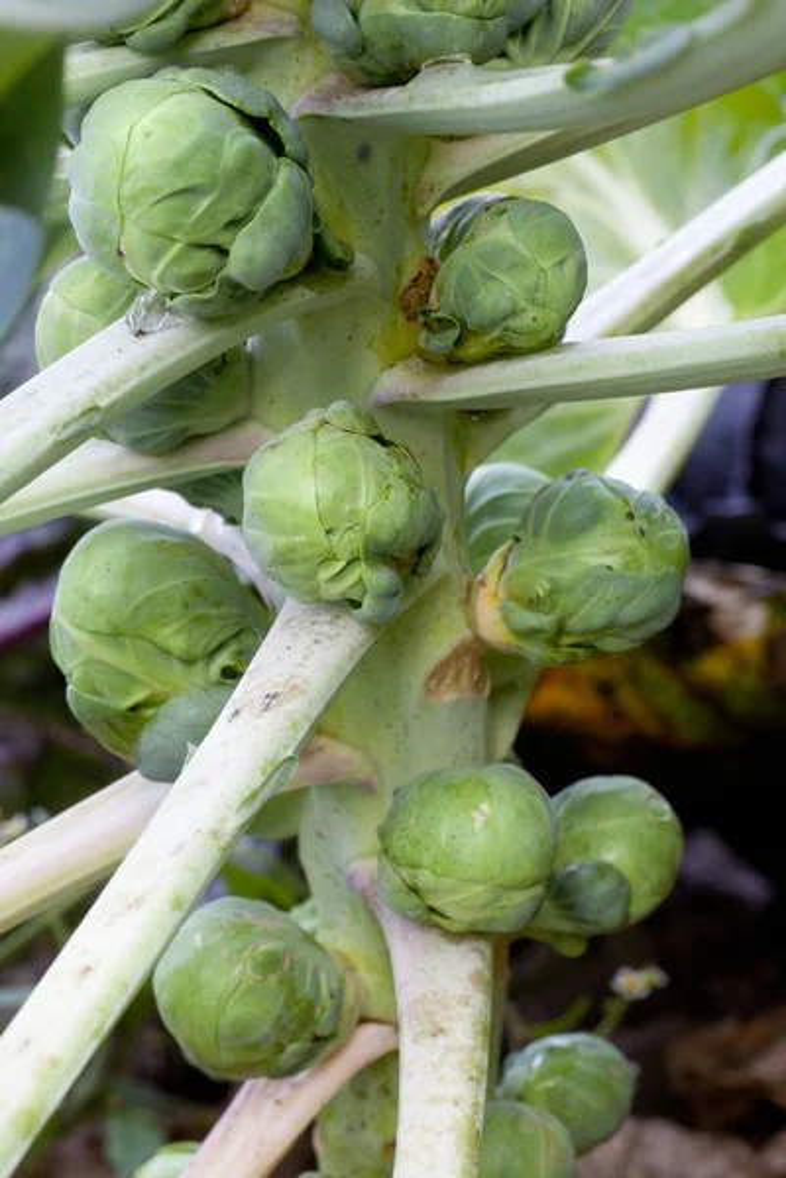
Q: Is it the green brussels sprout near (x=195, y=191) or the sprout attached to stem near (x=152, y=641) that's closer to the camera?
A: The green brussels sprout.
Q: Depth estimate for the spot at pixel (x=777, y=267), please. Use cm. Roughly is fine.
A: 50 centimetres.
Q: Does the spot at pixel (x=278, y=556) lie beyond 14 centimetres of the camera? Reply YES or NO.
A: YES.
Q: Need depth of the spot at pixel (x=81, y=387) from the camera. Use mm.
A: 287 millimetres.
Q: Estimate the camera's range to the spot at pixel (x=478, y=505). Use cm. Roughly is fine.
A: 39 centimetres.
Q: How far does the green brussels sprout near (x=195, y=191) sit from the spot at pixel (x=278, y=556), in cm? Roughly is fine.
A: 5 centimetres.
